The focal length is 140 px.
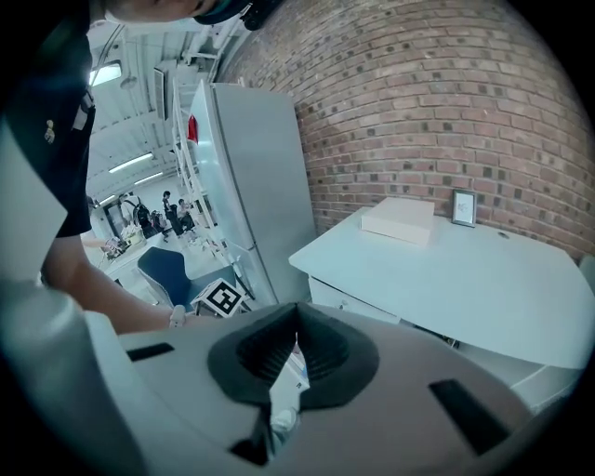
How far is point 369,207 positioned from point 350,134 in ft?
1.382

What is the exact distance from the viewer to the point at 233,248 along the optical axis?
92.6 cm

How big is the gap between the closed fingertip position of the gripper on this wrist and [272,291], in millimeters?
843

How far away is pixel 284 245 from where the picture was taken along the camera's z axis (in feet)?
2.859

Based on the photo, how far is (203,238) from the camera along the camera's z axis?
2.495 m

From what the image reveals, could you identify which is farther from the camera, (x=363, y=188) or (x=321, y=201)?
(x=321, y=201)

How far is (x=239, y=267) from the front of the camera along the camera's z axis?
107.9cm

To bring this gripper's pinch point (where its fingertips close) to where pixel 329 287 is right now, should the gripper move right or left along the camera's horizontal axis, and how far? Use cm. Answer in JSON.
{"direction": "right", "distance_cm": 11.0}

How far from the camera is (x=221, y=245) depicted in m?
1.097

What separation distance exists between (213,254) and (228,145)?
2210 mm

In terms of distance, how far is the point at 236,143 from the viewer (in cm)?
54.8

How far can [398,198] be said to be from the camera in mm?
614

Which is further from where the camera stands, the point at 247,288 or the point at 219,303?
the point at 247,288

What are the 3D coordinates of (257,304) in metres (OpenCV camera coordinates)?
(-0.370, 0.616, 1.197)

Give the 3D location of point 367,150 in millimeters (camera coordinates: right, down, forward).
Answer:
(363, -451, 623)

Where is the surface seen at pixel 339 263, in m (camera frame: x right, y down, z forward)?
(0.119, 0.075, 0.387)

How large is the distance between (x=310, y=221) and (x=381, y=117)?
751 mm

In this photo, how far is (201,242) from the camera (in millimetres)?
2528

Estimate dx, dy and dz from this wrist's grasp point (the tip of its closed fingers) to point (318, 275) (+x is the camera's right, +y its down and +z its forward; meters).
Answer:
(0.062, 0.050, 0.260)

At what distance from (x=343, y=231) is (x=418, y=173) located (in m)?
0.467

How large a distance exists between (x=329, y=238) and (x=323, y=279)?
208 mm

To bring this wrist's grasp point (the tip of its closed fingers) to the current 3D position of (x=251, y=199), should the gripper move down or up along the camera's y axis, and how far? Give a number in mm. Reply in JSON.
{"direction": "up", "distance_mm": 238}

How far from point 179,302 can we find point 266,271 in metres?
0.663

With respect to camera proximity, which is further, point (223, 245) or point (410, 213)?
point (223, 245)

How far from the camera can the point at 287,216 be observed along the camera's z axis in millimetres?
847

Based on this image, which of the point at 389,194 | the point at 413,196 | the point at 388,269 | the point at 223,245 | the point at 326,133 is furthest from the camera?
the point at 223,245

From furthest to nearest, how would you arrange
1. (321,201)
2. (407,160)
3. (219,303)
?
1. (321,201)
2. (407,160)
3. (219,303)
